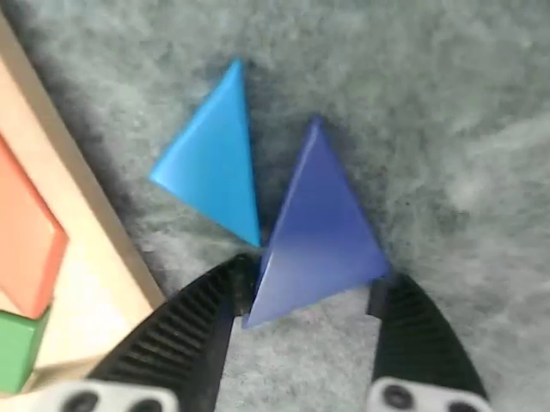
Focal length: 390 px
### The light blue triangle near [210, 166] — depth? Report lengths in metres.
approx. 0.09m

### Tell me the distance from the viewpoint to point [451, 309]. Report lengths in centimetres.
approx. 12cm

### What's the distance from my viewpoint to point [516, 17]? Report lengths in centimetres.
approx. 8cm

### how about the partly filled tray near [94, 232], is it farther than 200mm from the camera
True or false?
false

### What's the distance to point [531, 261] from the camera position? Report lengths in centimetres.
approx. 11cm

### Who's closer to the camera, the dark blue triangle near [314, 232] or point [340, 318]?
the dark blue triangle near [314, 232]

